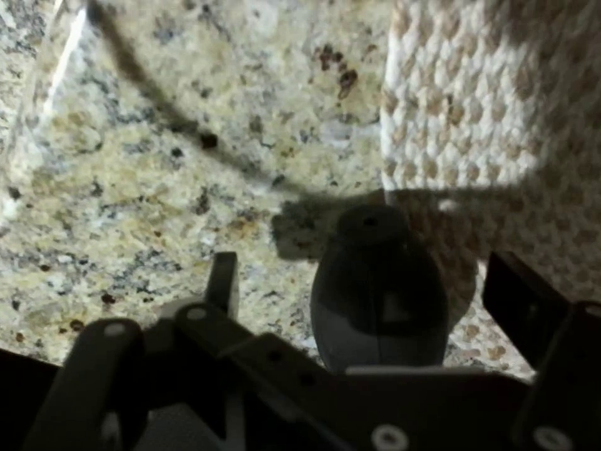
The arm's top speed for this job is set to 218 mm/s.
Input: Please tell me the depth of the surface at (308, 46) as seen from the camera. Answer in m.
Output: 0.150
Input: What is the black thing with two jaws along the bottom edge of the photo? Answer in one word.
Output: Gripper
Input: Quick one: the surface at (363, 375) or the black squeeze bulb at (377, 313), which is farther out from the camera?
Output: black squeeze bulb at (377, 313)
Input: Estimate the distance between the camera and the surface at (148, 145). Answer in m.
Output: 0.158
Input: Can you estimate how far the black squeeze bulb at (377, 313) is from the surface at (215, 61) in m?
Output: 0.098
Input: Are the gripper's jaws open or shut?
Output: The gripper's jaws are open.
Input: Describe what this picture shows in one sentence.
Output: A dark, rounded object with a narrower top sits between the black jaws of a gripper, over a speckled stone surface partly covered by a woven beige and white cloth.
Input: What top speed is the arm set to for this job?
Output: 218 mm/s
